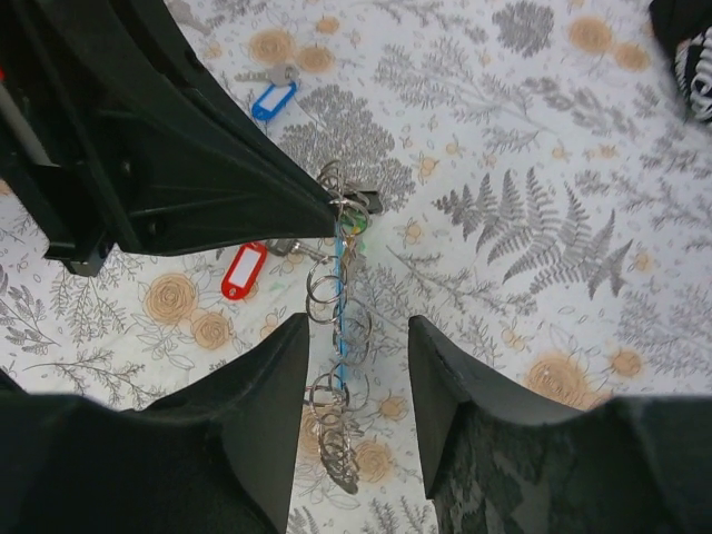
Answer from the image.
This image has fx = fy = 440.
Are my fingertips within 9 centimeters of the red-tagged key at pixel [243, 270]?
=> no
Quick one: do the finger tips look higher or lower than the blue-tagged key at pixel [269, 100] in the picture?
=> lower
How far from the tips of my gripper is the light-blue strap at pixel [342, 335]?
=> ~17.0 centimeters
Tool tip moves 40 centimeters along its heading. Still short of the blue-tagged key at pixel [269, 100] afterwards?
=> no
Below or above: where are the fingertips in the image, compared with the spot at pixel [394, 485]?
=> above
